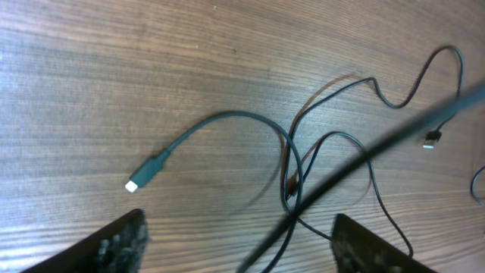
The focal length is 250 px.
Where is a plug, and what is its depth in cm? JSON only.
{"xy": [433, 136], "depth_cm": 33.5}
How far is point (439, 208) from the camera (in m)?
0.392
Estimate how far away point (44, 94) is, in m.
0.153
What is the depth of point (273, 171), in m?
0.239
